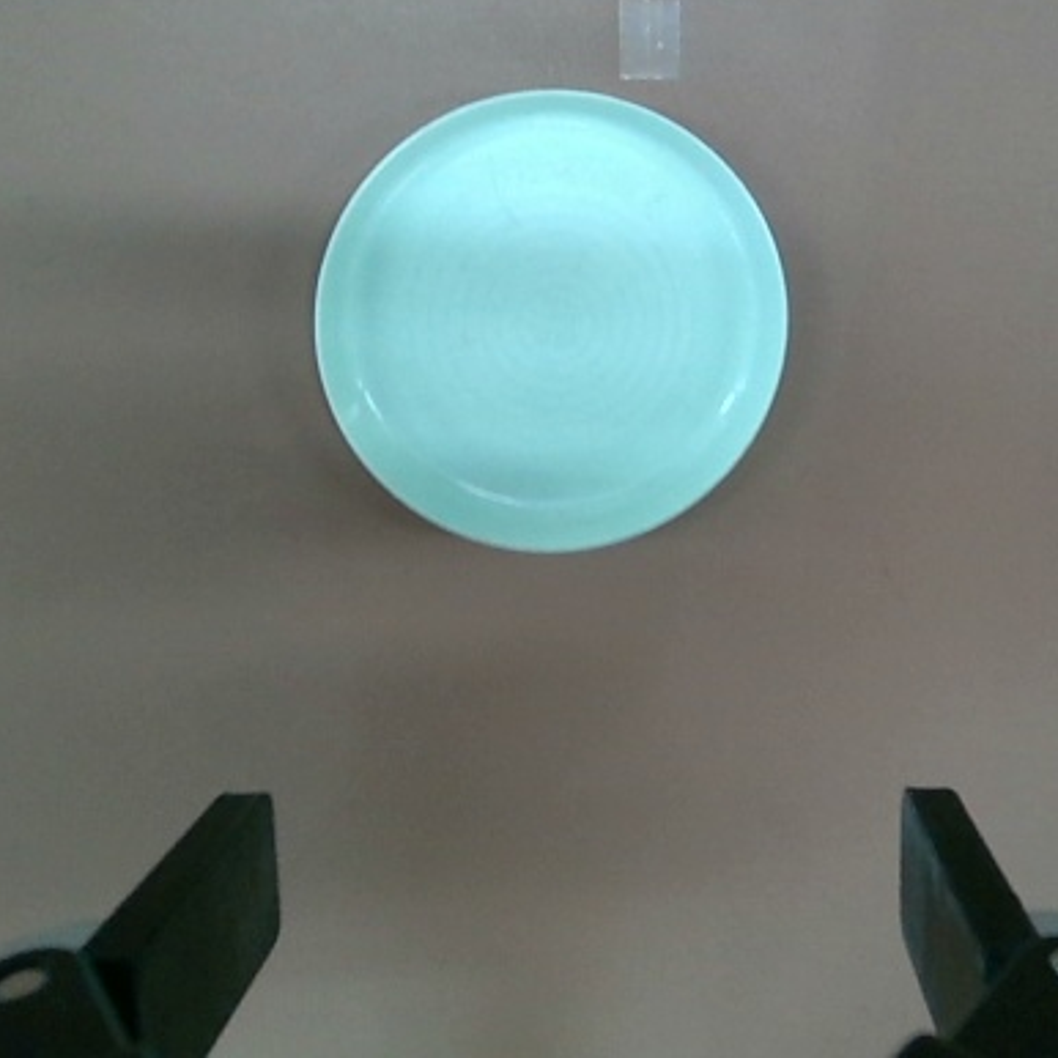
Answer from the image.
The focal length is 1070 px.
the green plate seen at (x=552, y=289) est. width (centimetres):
18.5
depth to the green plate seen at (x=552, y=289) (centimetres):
42.9
